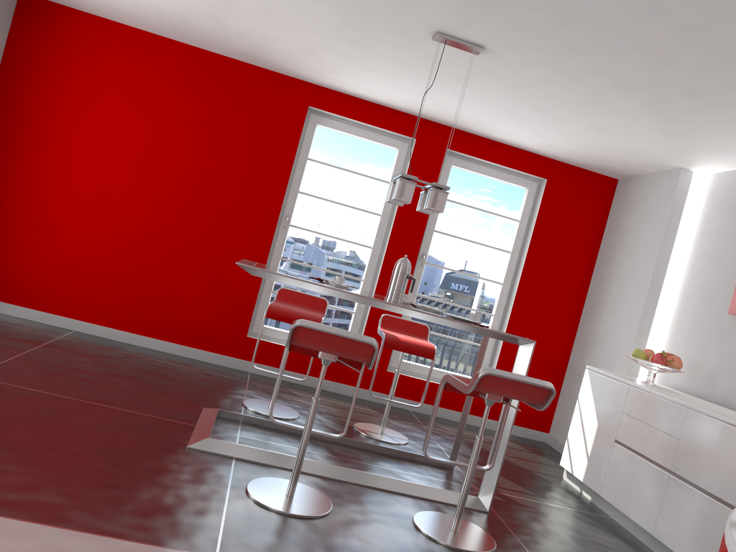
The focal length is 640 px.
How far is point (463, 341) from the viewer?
6041 mm

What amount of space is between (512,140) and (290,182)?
6.64 ft

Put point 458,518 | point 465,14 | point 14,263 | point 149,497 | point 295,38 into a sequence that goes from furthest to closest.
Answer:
point 14,263 → point 295,38 → point 465,14 → point 458,518 → point 149,497

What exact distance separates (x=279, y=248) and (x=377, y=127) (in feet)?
4.59

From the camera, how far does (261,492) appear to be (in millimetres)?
2955

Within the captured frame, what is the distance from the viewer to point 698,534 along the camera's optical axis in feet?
10.9

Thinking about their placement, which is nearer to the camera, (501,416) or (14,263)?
(501,416)

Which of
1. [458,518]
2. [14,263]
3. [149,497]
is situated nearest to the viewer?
[149,497]

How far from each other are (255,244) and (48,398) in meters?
2.42

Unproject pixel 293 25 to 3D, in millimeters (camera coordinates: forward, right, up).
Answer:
(4294, -501, 1688)

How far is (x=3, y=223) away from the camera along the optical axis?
17.3ft

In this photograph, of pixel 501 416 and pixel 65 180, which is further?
pixel 65 180

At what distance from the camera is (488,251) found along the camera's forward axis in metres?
6.04

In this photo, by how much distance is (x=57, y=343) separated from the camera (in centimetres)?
479

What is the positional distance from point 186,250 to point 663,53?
3919 millimetres

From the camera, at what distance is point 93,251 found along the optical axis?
17.7ft

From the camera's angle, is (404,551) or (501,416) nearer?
(404,551)

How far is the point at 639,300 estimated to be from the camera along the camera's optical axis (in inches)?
206

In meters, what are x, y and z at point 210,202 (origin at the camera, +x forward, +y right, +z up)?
(5.52, -1.37, 0.64)

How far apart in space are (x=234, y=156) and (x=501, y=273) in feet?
8.81

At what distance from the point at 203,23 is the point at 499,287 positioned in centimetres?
344

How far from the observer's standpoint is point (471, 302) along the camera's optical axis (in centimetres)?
604

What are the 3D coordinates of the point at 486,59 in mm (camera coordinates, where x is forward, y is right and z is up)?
(3974, 737, 1351)
